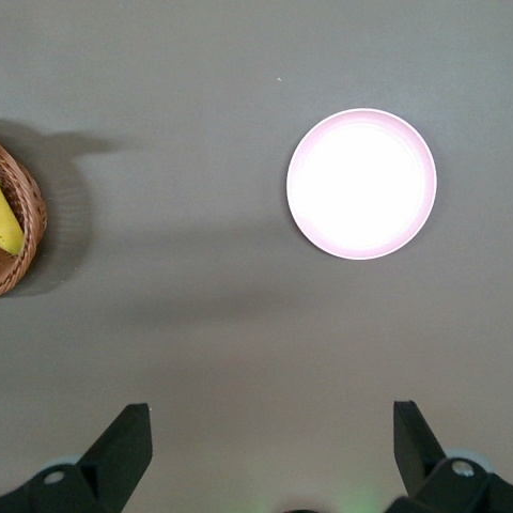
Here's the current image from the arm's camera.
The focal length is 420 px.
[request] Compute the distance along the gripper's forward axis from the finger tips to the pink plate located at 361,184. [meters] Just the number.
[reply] 0.410
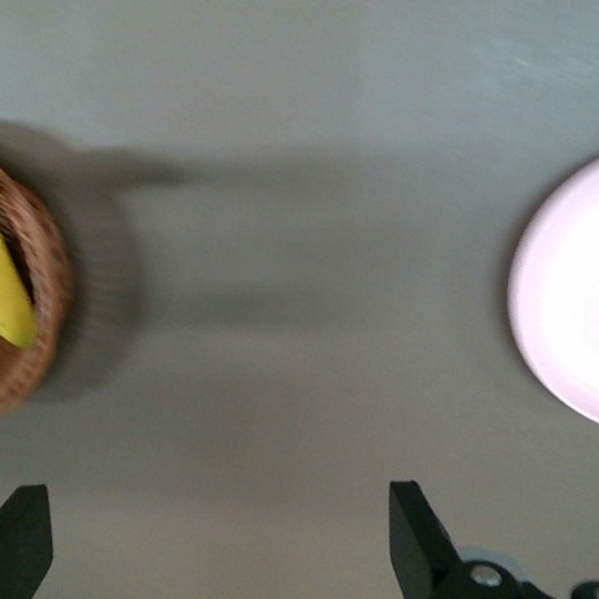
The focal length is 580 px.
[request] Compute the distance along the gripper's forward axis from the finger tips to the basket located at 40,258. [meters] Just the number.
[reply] 0.263
